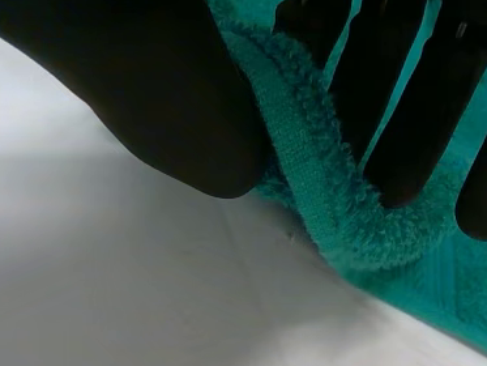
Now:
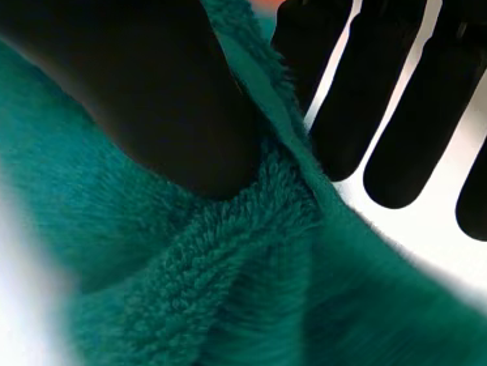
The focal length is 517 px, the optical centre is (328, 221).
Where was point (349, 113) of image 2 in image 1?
moved
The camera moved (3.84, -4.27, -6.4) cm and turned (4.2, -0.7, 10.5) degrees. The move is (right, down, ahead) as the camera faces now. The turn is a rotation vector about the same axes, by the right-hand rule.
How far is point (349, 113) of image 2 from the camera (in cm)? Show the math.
Same point in image 1: it moved, so can't triangulate
Depth by eye ~ 13.4 cm
